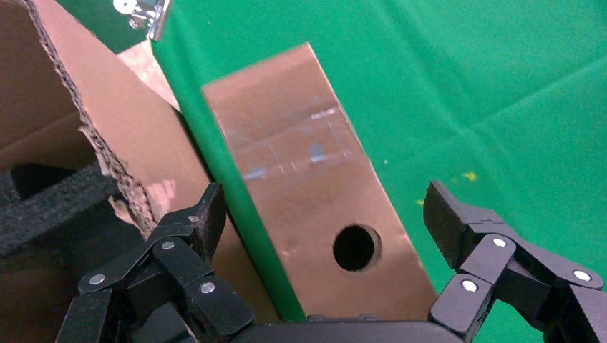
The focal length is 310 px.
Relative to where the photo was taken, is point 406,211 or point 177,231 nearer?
point 177,231

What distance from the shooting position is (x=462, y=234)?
119 mm

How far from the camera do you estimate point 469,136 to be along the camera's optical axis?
28.5 cm

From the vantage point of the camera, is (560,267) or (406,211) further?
(406,211)

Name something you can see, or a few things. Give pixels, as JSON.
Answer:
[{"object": "box", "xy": [300, 164]}]

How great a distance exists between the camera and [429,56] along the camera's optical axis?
0.29 m

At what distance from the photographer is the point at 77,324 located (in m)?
0.08

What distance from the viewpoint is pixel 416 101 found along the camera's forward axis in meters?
0.29

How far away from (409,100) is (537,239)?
0.556ft

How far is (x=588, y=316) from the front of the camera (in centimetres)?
7.6

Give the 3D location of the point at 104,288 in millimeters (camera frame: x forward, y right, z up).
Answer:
(89, -57, -33)

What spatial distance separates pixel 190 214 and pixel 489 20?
1.046 feet

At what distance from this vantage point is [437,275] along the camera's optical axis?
28.0 centimetres

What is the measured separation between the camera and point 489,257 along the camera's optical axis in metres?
0.10

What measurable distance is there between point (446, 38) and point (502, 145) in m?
0.11

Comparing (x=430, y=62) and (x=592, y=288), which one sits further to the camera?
(x=430, y=62)

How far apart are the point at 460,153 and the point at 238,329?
0.27 metres

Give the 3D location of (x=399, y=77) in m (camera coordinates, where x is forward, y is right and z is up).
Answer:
(0.291, 0.090, 0.092)
